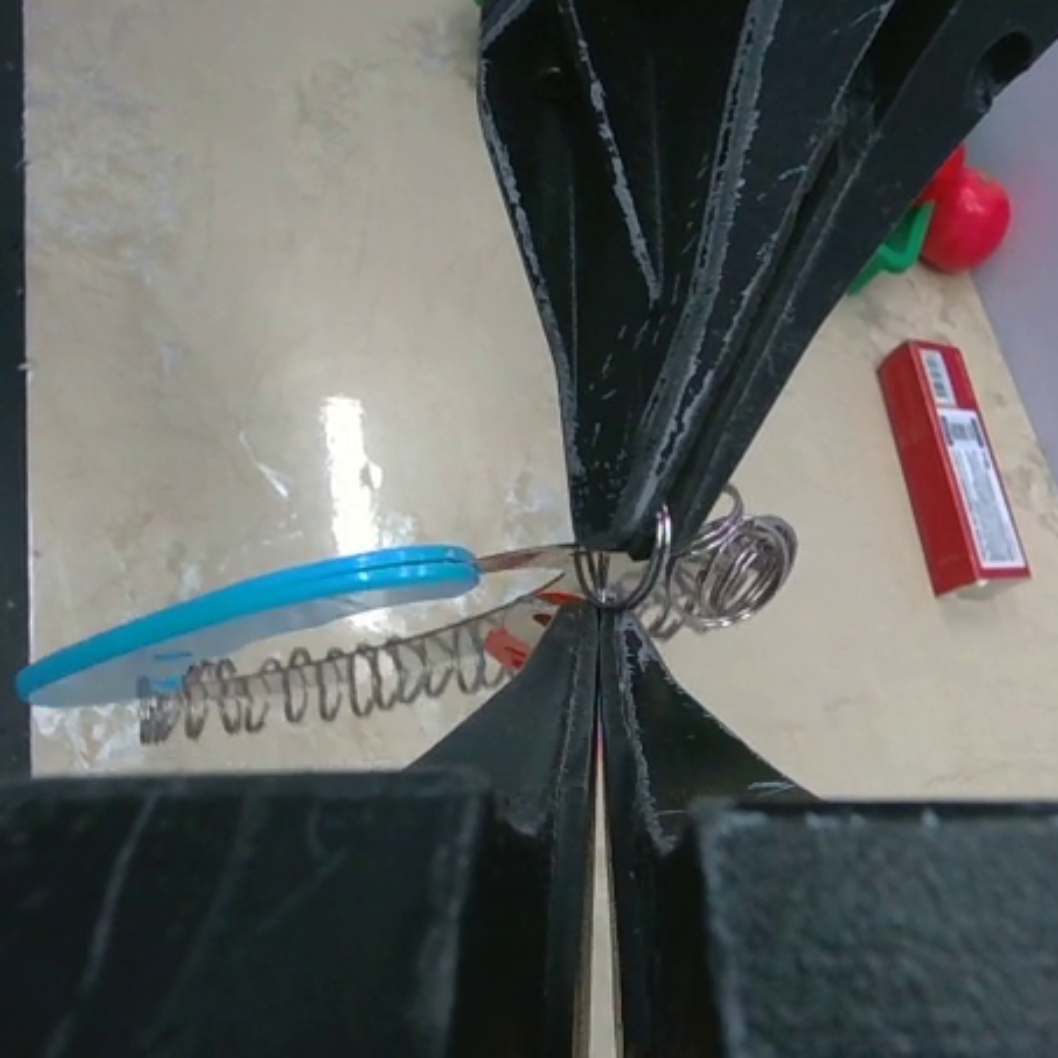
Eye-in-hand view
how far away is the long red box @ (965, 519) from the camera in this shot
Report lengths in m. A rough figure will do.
0.62
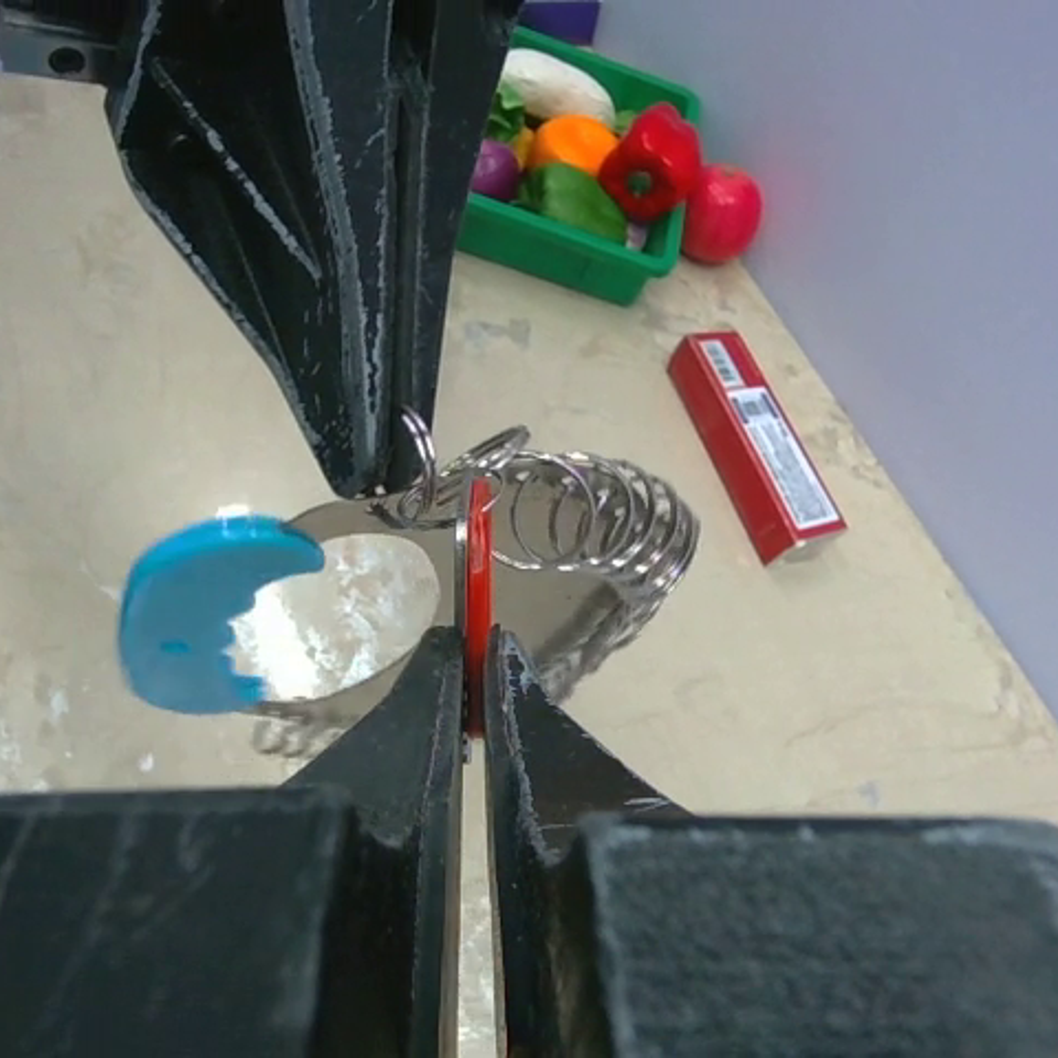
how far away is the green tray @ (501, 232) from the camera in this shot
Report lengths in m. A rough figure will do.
0.68
